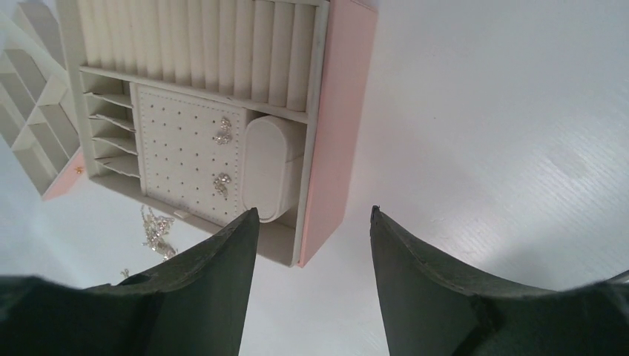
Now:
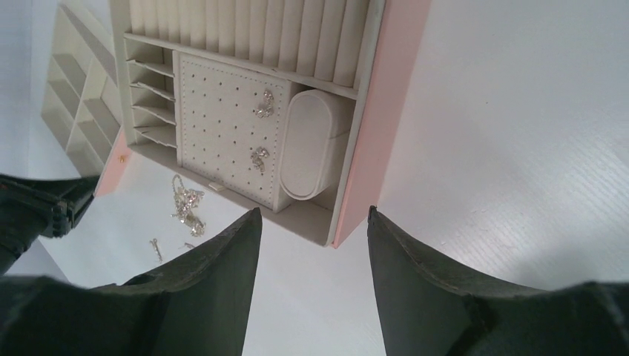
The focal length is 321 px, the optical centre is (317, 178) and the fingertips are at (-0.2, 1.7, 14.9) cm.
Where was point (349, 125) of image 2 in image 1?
[303, 148]
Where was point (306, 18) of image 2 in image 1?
[256, 49]
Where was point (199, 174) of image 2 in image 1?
[164, 203]
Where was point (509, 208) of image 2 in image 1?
[465, 215]
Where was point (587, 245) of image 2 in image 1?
[537, 246]
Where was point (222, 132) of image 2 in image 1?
[184, 160]
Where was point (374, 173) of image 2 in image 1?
[336, 191]
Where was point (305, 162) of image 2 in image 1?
[265, 186]
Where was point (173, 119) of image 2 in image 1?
[134, 149]
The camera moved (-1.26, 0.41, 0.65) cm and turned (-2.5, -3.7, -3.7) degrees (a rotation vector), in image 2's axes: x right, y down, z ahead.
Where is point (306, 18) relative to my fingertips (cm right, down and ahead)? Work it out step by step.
Same point in image 1: (256, 49)
Lens distortion: small
Corrected for the turn = (256, 49) rotated by (2.5, 3.7, 3.7) degrees = (285, 31)
Parallax in x = 285 - 306 = -21 px
Pixels from centre = 285 - 317 = -32 px
Depth = (focal length · move right - pixels from centre · move ahead) / parallax = (321 · (-1.26) - (-32) · 0.65) / (-21) = (-404.46 - (-20.8)) / (-21) = -383.66 / (-21) = 18.3 cm
Right of the camera = (x - centre x) · depth / focal length = (306 - 317) · 18.3 / 321 = -0.6 cm
Down from the camera = (y - centre y) · depth / focal length = (18 - 178) · 18.3 / 321 = -9.1 cm
From the fingertips = (right, down, depth) - fingertips = (-0.6, -9.1, 18.3) - (-0.2, 1.7, 14.9) = (-0.4, -10.8, 3.4) cm
Between the fingers? no
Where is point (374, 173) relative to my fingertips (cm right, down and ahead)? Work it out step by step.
Same point in image 1: (336, 191)
Lens distortion: small
Corrected for the turn = (336, 191) rotated by (2.5, 3.7, 3.7) degrees = (356, 179)
Parallax in x = 356 - 374 = -18 px
Pixels from centre = 356 - 317 = 39 px
Depth = (focal length · move right - pixels from centre · move ahead) / parallax = (321 · (-1.26) - 39 · 0.65) / (-18) = (-404.46 - 25.35) / (-18) = -429.81 / (-18) = 23.9 cm
Right of the camera = (x - centre x) · depth / focal length = (374 - 317) · 23.9 / 321 = 4.2 cm
Down from the camera = (y - centre y) · depth / focal length = (173 - 178) · 23.9 / 321 = -0.4 cm
From the fingertips = (right, down, depth) - fingertips = (4.2, -0.4, 23.9) - (-0.2, 1.7, 14.9) = (4.4, -2.1, 9.0) cm
Between the fingers? no
